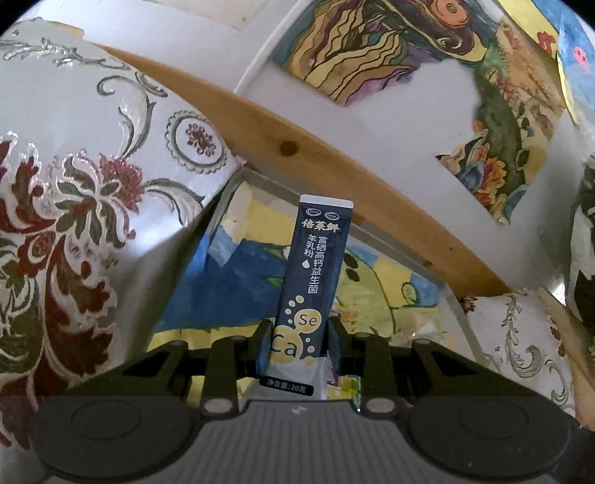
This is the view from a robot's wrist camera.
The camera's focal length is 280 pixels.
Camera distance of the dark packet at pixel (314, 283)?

From the look of it, the dark packet at pixel (314, 283) is 0.138 metres from the camera.

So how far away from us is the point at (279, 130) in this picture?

The camera sees the point at (279, 130) at a depth of 0.290 metres.

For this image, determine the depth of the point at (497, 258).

The z-distance from the camera to the point at (497, 258) is 0.488 metres.

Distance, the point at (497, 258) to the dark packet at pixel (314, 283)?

Taking depth into account, the point at (497, 258) and the dark packet at pixel (314, 283) are 0.547 metres apart.

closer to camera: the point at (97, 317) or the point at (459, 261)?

Looking at the point at (97, 317) and the point at (459, 261), what sits nearer the lens is the point at (97, 317).

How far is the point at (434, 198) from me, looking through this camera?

The distance from the camera to the point at (434, 198) is 0.417 metres.

